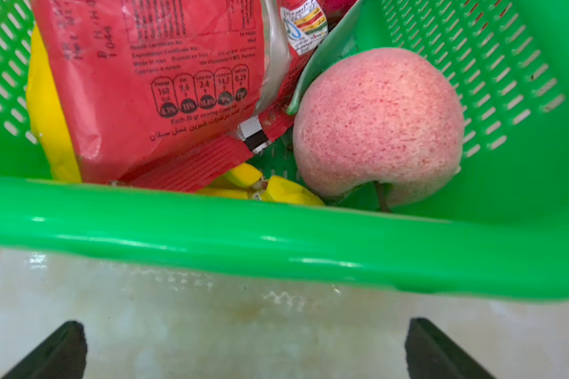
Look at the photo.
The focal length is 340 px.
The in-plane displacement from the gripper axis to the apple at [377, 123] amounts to 5.1 cm to the right and 4.1 cm up.
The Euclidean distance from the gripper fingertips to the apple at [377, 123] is 8.6 cm.
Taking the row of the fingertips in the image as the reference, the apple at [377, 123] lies above it.
